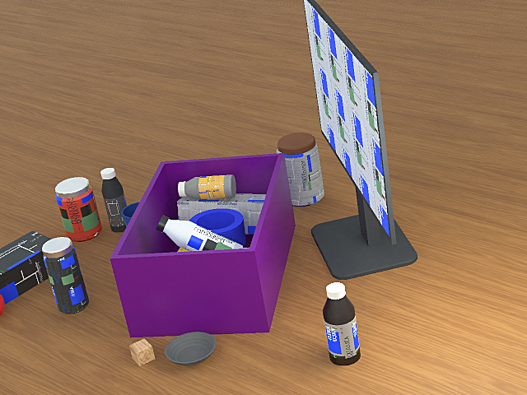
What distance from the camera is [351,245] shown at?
6.706 ft

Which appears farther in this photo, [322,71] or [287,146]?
[287,146]

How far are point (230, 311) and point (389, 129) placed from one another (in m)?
0.862

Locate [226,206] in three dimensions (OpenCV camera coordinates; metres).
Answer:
(-0.075, 0.017, 2.072)

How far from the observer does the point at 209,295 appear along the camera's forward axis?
1.821 metres

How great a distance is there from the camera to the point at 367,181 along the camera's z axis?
6.061 ft

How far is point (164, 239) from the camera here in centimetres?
209.9

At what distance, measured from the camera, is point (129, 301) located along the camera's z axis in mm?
1855

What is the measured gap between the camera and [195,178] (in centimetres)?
208.1

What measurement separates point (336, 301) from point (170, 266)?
12.28 inches

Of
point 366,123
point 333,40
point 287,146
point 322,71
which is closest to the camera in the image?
point 366,123

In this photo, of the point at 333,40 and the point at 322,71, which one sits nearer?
the point at 333,40

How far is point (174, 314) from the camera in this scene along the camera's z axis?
6.081 ft

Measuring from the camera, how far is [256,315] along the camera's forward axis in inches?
71.95

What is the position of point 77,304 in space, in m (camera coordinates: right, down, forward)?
(-0.356, 0.206, 1.985)

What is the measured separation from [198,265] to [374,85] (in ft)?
1.450

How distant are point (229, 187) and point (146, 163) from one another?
1.820ft

